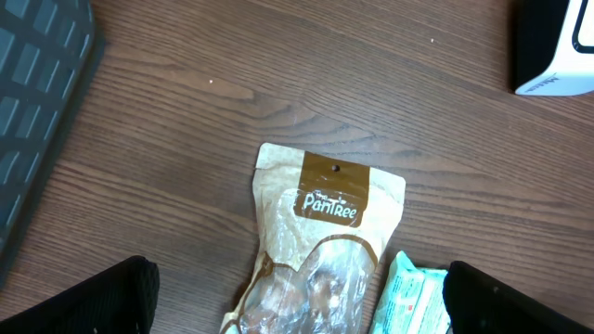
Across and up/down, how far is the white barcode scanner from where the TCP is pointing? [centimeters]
23.8 centimetres right / 7.2 centimetres up
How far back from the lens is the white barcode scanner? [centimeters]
around 27.6 centimetres
